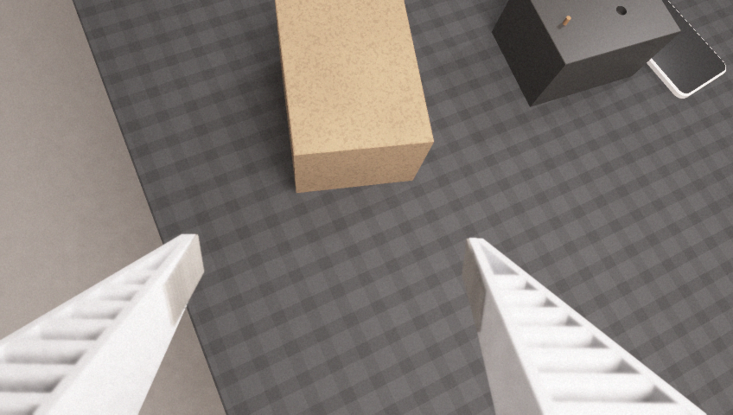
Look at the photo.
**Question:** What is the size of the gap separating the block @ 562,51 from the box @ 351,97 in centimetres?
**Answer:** about 11.7 cm

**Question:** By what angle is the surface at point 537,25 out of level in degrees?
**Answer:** about 90°

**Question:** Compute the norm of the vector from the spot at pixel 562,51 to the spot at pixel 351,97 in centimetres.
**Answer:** about 19.8 cm

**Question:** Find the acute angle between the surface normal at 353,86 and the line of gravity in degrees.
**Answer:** about 0°

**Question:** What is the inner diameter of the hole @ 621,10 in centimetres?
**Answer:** about 1.0 cm

